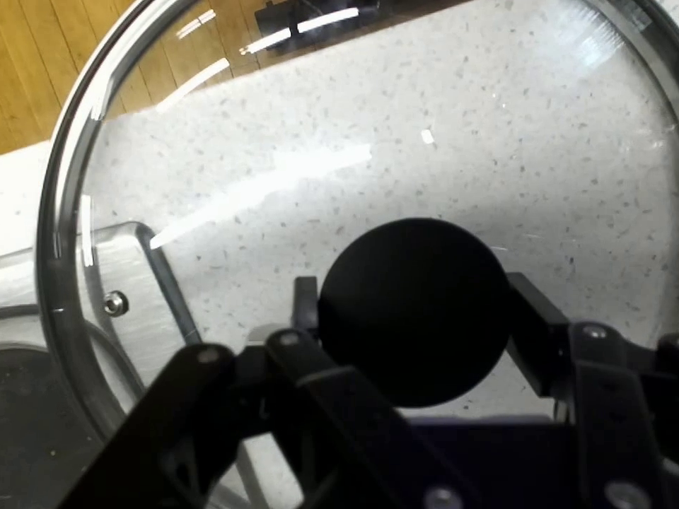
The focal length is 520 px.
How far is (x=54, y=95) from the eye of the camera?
3.343ft

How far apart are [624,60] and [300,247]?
15.3cm

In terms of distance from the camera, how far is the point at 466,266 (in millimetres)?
152

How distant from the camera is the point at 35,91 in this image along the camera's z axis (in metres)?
1.013

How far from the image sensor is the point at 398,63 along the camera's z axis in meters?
0.209

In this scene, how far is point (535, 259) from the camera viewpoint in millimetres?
231

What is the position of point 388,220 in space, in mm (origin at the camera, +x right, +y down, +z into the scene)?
(21, -15, 224)

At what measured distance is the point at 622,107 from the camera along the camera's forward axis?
218 millimetres

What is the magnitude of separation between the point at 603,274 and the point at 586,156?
0.174ft

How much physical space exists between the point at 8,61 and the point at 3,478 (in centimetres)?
92.2

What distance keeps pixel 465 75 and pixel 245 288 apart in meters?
0.129

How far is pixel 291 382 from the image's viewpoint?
0.104 m

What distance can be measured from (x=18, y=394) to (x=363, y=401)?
0.372m

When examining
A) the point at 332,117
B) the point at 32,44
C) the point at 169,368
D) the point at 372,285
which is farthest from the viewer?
the point at 32,44

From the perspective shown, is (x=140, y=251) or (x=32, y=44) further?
(x=32, y=44)

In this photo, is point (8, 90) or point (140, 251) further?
point (8, 90)

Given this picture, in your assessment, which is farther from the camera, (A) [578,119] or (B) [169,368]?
(A) [578,119]

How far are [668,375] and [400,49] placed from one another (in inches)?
5.91

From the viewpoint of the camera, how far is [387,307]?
5.94 inches

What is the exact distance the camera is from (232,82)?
208mm

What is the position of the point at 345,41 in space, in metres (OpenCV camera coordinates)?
(0.002, -0.086, 0.207)

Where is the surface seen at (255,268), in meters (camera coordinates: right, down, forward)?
(-0.037, 0.006, 0.226)

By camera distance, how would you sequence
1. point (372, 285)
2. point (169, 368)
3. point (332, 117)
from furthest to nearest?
point (332, 117) > point (372, 285) > point (169, 368)
